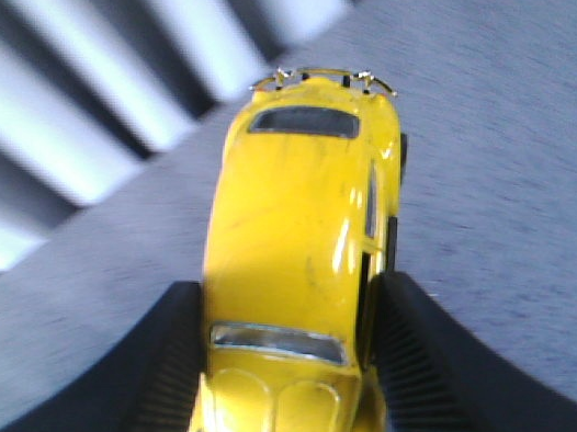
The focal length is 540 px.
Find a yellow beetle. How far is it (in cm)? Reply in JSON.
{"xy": [301, 234], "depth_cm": 10.6}
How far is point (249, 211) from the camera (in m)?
0.110
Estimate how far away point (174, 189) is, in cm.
44.5
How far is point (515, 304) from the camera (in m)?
0.314
